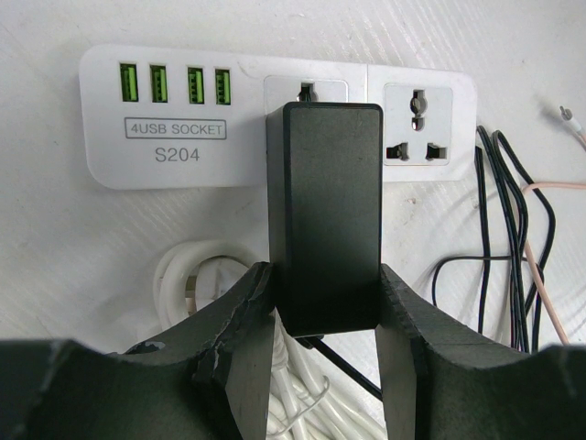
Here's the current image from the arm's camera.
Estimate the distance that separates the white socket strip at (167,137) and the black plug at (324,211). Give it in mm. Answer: 78 millimetres
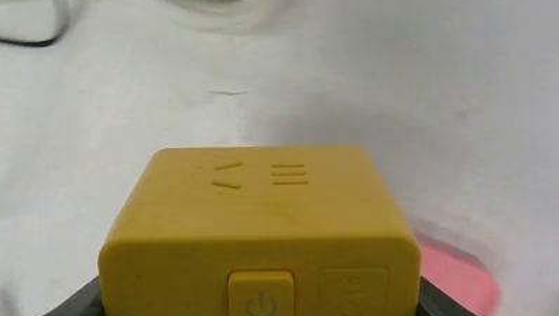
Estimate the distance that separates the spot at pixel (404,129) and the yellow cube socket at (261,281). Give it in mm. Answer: 156 millimetres
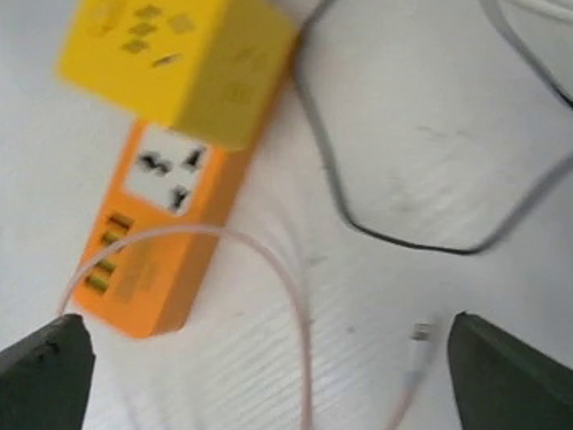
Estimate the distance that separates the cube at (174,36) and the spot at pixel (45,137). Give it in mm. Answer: 156 millimetres
